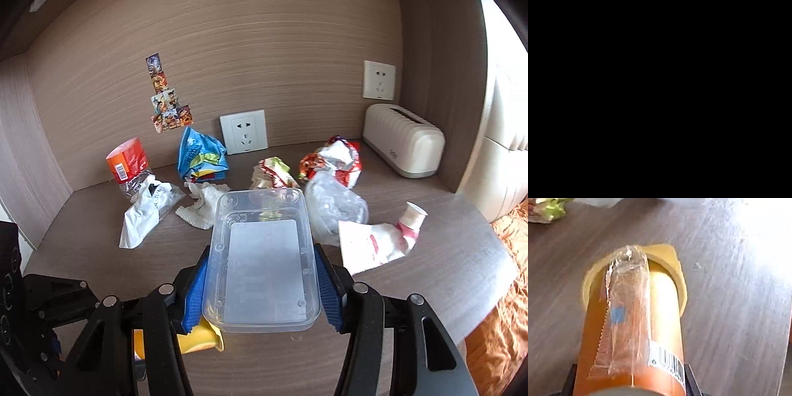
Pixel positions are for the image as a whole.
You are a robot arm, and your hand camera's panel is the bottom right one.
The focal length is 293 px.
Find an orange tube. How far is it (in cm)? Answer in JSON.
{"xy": [666, 323], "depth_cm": 9.8}
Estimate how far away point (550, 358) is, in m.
0.168
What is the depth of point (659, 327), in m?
0.093
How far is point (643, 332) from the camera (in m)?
0.087
